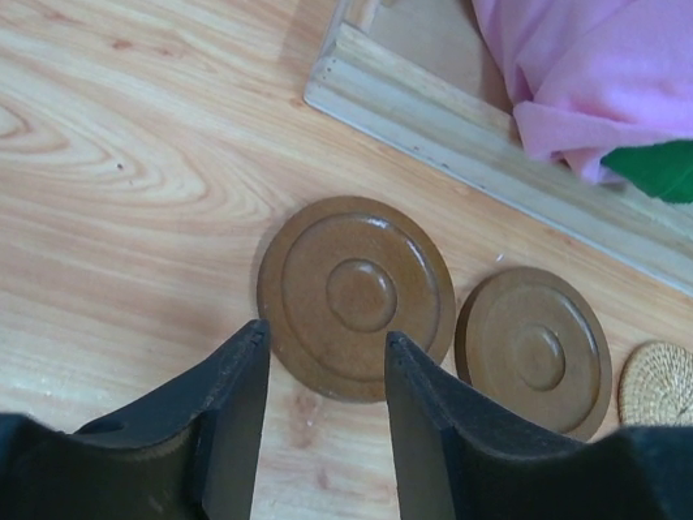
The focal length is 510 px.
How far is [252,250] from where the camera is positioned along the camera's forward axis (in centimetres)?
25.6

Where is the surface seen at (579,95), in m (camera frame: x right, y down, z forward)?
(0.103, -0.073, 0.231)

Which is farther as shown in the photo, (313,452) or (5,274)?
(313,452)

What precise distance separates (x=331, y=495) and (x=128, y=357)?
113 millimetres

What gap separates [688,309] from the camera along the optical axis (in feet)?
1.250

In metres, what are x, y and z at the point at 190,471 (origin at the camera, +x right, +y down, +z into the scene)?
(-0.021, 0.028, 0.066)

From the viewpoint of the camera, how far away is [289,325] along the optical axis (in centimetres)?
24.2

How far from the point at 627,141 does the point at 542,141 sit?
44 millimetres

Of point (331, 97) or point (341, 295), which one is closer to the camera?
point (341, 295)

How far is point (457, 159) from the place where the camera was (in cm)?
30.7

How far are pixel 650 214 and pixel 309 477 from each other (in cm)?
25.3

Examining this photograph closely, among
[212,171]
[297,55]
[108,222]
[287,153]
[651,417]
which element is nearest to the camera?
[108,222]

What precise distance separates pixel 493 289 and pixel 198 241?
168mm

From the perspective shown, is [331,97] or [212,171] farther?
[331,97]

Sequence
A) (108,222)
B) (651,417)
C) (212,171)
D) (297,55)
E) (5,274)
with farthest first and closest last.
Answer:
1. (651,417)
2. (297,55)
3. (212,171)
4. (108,222)
5. (5,274)

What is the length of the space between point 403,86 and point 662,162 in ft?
0.423

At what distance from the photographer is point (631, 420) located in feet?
1.050

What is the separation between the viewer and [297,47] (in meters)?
0.305

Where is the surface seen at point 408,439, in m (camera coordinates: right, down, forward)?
(0.012, 0.036, 0.101)

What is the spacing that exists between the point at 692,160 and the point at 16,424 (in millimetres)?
278

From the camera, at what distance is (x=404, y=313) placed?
27.0 cm

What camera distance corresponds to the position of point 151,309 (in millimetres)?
228

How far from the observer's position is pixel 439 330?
27.3 centimetres
